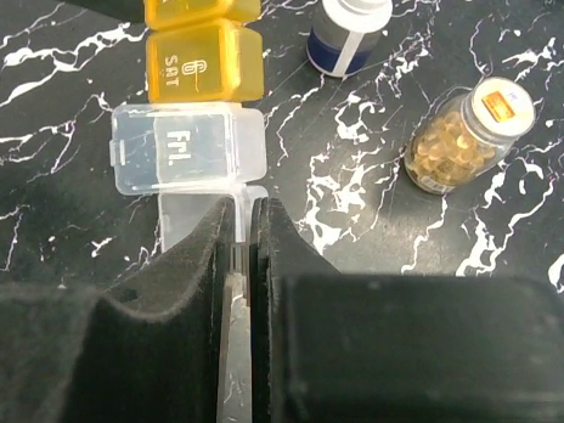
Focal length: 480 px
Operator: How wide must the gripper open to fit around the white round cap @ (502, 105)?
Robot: 3.8 centimeters or so.
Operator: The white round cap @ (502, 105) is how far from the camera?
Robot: I'd say 27.8 centimeters.
